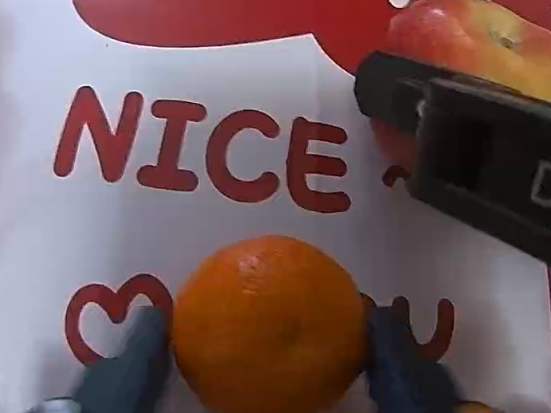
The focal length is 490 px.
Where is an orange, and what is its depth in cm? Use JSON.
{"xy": [269, 316], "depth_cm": 10.0}
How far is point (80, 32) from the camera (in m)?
0.157
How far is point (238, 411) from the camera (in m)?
0.103
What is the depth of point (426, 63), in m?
0.124
